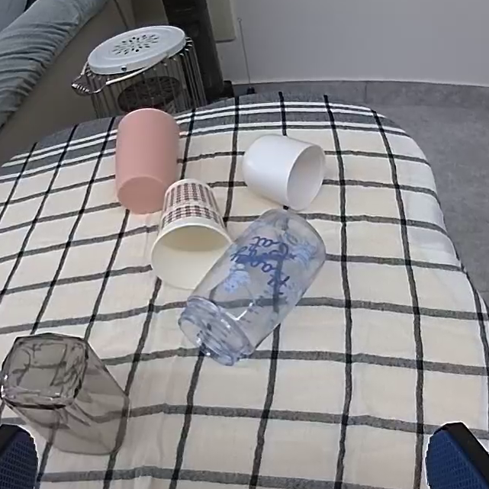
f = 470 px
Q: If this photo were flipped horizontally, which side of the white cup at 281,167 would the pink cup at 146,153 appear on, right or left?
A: right
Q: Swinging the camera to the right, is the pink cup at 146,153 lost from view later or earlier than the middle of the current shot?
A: earlier
